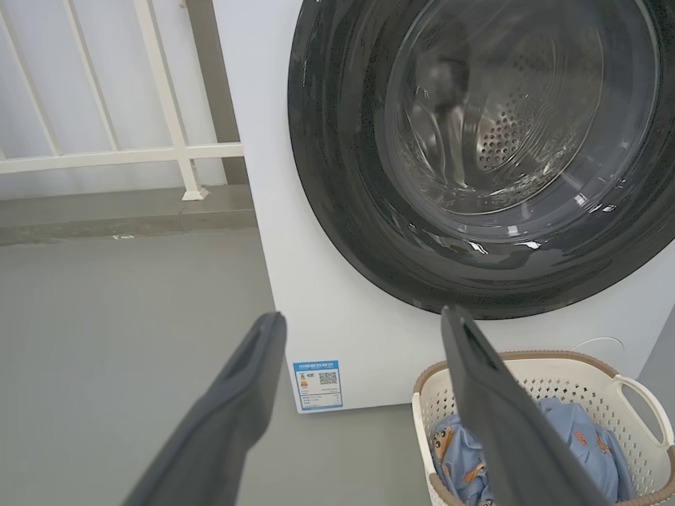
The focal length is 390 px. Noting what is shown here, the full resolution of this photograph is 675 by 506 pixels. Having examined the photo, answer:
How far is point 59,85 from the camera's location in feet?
3.640

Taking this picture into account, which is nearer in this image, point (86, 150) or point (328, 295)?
point (328, 295)

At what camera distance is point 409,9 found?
358 mm

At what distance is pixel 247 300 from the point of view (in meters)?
0.926

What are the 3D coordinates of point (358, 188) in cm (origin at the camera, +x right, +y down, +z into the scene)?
(2.3, -6.9, 42.6)

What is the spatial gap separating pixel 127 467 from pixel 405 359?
43.8 centimetres

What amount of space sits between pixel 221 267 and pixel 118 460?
0.525 m

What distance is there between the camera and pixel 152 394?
72.1 centimetres

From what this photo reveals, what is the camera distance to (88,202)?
1299mm

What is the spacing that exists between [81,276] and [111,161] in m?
0.359

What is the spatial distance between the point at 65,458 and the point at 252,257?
1.912ft

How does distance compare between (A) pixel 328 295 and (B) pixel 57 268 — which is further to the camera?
(B) pixel 57 268

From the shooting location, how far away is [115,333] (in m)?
0.866

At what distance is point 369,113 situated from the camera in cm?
40.5

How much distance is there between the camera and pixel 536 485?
0.063 meters

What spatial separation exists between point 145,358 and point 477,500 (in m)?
0.642

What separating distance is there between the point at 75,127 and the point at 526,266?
1259mm

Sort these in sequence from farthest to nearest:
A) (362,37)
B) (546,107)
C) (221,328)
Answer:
(221,328) > (546,107) > (362,37)

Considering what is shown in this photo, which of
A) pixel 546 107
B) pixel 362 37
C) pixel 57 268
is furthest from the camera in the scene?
pixel 57 268

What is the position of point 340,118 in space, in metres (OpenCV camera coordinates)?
(0.003, -0.133, 0.393)

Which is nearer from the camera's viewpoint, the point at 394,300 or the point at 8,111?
the point at 394,300

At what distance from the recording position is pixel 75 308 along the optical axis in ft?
3.116

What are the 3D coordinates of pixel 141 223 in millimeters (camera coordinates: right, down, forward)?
(-572, -86, 1209)
